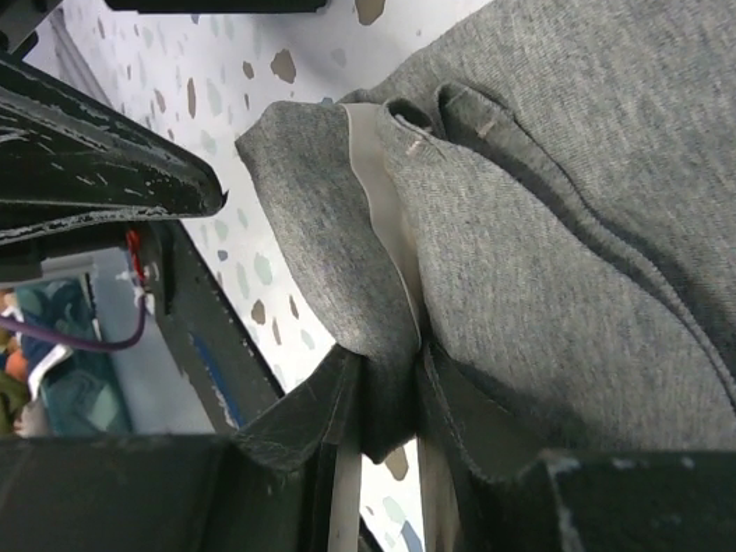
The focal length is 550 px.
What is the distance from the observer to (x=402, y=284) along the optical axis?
12.5 centimetres

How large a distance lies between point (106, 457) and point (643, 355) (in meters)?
0.075

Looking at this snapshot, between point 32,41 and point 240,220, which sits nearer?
point 32,41

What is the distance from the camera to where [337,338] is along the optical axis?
4.93 inches

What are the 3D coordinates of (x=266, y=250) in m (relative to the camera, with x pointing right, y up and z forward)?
(-0.044, 0.011, 0.241)

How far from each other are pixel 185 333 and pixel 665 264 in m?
0.352

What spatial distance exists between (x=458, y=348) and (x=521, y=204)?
3.6 centimetres

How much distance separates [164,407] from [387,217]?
1.528ft

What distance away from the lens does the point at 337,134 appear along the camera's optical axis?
0.403 ft

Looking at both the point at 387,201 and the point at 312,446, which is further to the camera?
the point at 387,201

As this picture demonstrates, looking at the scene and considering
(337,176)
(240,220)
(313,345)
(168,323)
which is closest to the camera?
(337,176)

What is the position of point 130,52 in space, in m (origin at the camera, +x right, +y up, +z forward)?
(-0.155, 0.146, 0.364)

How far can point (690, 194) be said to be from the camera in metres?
0.077

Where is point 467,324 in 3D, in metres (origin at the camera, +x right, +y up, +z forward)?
(0.020, -0.010, 0.112)

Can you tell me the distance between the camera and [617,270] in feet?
0.272

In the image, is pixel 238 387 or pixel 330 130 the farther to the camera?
pixel 238 387

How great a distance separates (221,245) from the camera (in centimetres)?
29.3

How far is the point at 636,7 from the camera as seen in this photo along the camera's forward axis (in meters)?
0.077

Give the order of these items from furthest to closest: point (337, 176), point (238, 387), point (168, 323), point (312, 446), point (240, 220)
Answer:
point (168, 323), point (238, 387), point (240, 220), point (337, 176), point (312, 446)

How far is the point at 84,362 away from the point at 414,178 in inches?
30.87

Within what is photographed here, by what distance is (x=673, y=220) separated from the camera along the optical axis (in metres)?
0.080

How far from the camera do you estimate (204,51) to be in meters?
0.250

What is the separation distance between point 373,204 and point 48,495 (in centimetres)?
9.7
